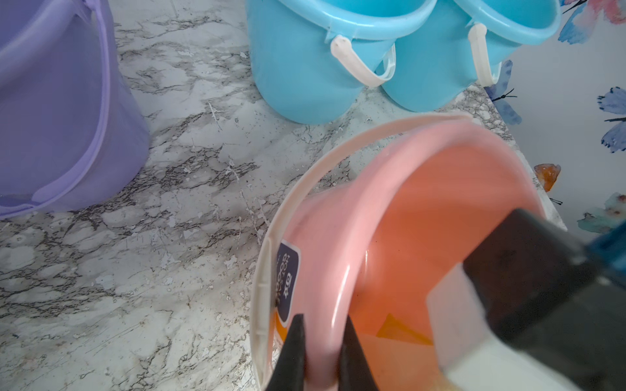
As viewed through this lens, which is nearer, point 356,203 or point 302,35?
point 356,203

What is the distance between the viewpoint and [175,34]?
33.0 centimetres

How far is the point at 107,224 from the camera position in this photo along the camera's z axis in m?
0.244

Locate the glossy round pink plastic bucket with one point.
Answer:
(440, 203)

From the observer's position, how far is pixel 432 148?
0.288 feet

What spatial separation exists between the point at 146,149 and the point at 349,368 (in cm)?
31.0

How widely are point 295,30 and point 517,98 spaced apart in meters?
0.582

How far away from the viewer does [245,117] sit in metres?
0.323

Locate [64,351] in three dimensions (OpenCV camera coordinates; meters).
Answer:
(-0.239, 0.134, 0.208)

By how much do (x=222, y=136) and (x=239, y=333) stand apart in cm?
23.7

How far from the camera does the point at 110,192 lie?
239mm

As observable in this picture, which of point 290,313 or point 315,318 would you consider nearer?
point 315,318

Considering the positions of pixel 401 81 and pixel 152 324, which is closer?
pixel 152 324

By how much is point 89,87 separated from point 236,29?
11.08 inches

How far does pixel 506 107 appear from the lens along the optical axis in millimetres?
529

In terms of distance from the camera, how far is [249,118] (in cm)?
32.4

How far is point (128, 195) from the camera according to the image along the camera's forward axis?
0.842 feet

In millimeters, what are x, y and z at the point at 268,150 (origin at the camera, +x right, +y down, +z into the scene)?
(-69, -67, 319)
